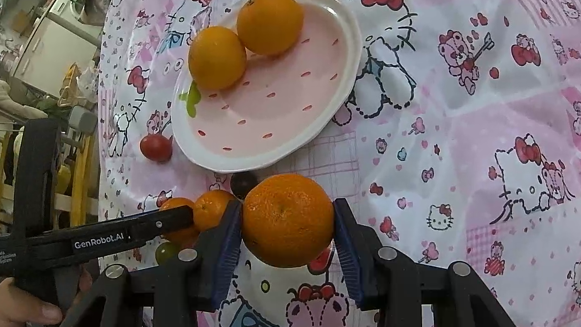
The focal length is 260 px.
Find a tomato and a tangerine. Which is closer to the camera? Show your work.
Tomato: at (155, 147), depth ≈ 25.1 cm
Tangerine: at (287, 212), depth ≈ 9.8 cm
Comparison: 9.8 < 25.1
Answer: tangerine
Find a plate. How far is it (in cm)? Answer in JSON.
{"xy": [245, 126], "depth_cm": 23.2}
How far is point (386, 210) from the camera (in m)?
0.15
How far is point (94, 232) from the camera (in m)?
0.11
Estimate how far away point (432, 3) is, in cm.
16.7
